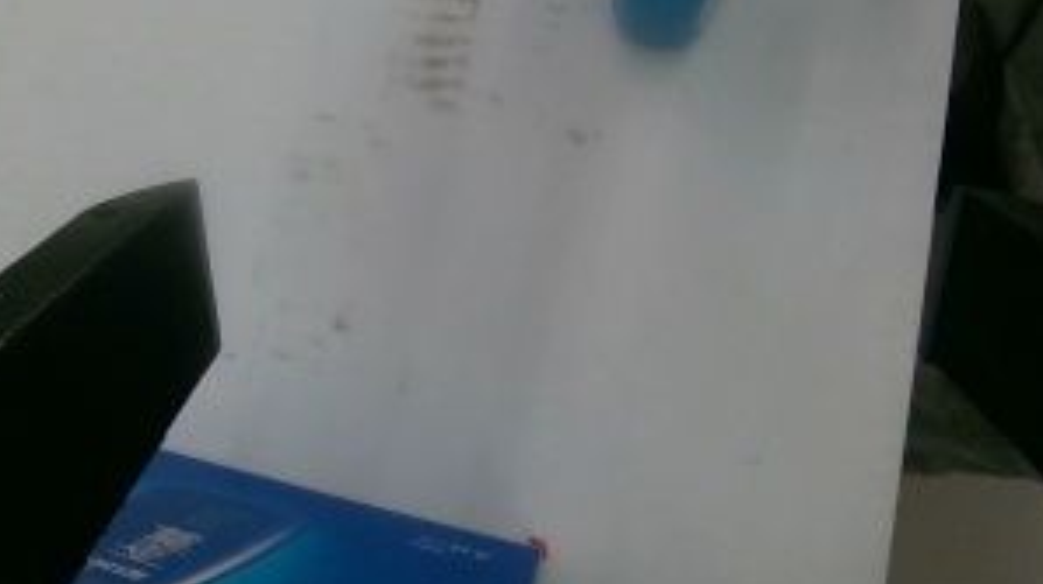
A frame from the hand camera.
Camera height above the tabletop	0.357 m.
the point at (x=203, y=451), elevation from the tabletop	0.000 m.
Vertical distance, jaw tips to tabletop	0.243 m.
